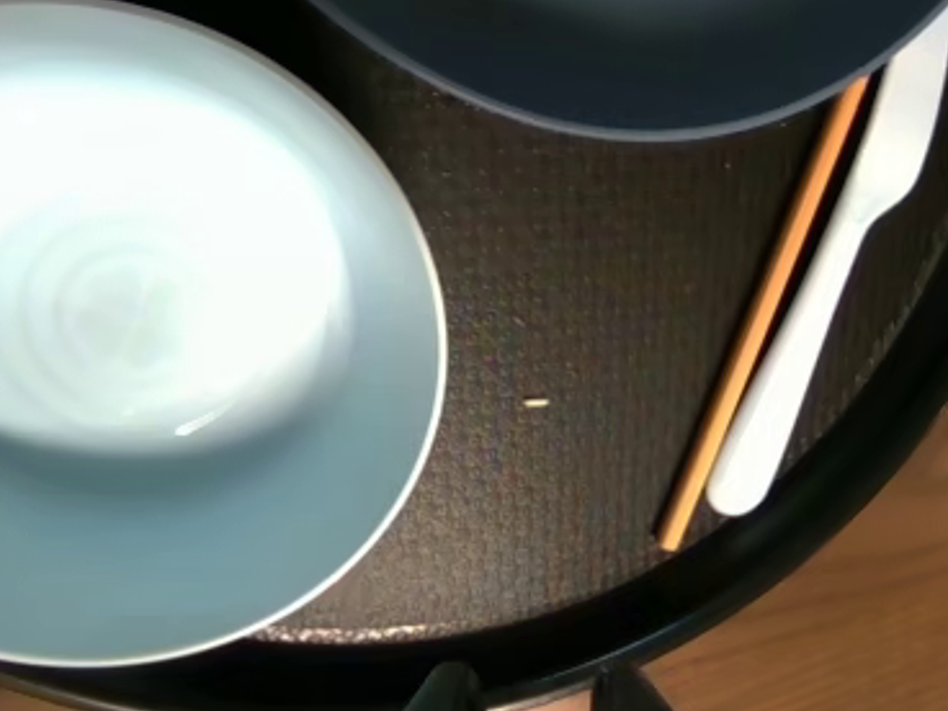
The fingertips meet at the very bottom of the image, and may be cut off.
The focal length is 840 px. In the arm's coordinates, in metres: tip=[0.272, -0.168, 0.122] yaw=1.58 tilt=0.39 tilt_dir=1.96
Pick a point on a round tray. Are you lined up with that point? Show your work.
Round tray: at (560, 279)
Going straight down, the gripper lands at: (381, 443)
Error right in the picture ≈ 0.055 m
Error up in the picture ≈ 0.026 m
Picture right, in the arm's axes = (cos(yaw), sin(yaw)) = (cos(1.58), sin(1.58)) = (-0.009, 1.000)
Picture up, in the arm's axes = (-sin(yaw), cos(yaw)) = (-1.000, -0.009)
Move = error right × picture right + error up × picture up = 0.055 × (-0.009, 1.000) + 0.026 × (-1.000, -0.009) = (-0.026, 0.055) m
New position = tip + move = (0.272, -0.168) + (-0.026, 0.055) = (0.246, -0.113) m
Distance to move = √((-0.026)² + 0.055²) = 0.061 m
Lined up (within 0.02 m)? 0.061 ≥ 0.02, so no
